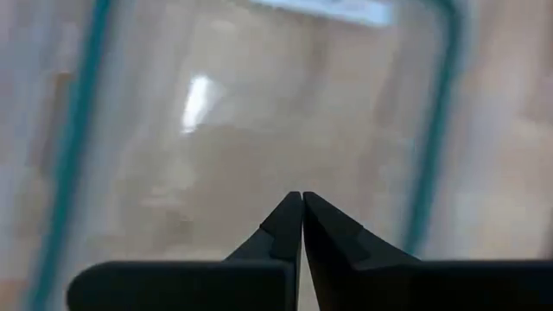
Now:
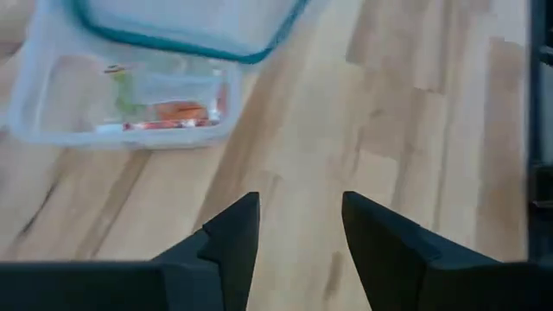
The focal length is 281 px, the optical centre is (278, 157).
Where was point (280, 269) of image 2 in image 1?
[223, 48]
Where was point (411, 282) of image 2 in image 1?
on the gripper
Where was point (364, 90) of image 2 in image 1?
out of view
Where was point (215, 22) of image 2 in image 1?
out of view
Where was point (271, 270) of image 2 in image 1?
[206, 50]
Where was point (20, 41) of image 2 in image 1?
out of view
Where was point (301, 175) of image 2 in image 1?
out of view
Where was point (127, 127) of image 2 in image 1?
out of view
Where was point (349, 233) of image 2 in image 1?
on the gripper
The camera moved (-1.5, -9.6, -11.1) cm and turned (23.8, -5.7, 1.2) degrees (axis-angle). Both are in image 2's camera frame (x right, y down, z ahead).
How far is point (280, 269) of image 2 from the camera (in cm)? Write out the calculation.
In image 1: (223, 48)
Lens distortion: small
Without the rotation = (223, 48) rotated by (-23.8, 5.7, -1.2) degrees = (254, 171)
Shift in y = 171 - 269 = -98 px
Pixels from centre = 171 - 157 = 14 px
Depth = (focal length · move down - pixels from centre · move ahead) / shift = (281 · (-9.6) - 14 · (-11.1)) / (-98) = (-2697.6 - (-155.4)) / (-98) = -2542.2 / (-98) = 25.9 cm
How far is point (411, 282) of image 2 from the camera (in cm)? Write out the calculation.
In image 1: it moves with the camera, so can't triangulate
Estimated depth ≈ 6.3 cm
